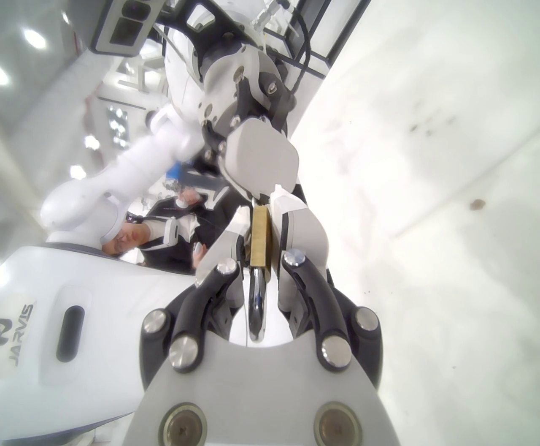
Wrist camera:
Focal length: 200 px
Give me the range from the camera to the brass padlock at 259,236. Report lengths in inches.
3.9 in
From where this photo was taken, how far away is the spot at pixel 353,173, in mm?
362 mm
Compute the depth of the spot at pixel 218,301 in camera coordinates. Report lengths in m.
0.074 m
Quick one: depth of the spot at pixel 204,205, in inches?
52.3 in
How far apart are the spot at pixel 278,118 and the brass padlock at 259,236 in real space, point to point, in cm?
8.7 cm
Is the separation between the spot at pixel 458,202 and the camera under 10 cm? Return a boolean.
false
